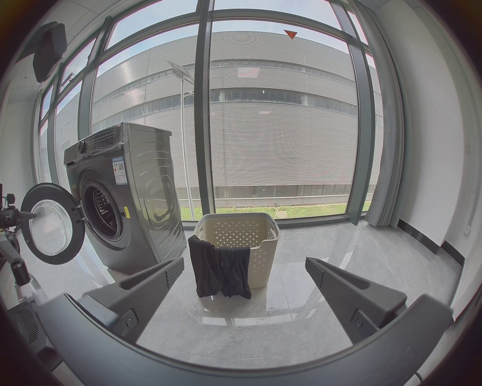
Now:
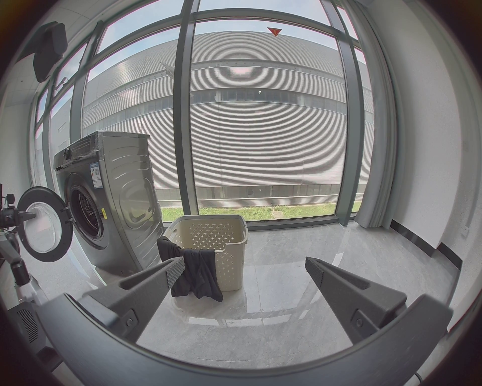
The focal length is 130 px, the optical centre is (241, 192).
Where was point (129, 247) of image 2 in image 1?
[152, 248]
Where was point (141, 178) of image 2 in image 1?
[164, 175]
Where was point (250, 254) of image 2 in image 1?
hidden
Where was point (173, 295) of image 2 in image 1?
[201, 295]
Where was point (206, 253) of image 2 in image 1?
[242, 251]
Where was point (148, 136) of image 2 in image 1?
[170, 133]
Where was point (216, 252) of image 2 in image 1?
[251, 249]
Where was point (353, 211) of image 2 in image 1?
[363, 210]
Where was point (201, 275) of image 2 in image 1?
[236, 273]
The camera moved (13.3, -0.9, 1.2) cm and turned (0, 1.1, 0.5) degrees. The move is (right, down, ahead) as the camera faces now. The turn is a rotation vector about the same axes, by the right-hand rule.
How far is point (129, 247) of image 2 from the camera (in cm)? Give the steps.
In image 1: (152, 248)
Lens distortion: too large to triangulate
Depth ≈ 50.3 cm
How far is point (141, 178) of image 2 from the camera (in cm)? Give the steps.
In image 1: (164, 175)
Lens distortion: too large to triangulate
Depth ≈ 64.7 cm
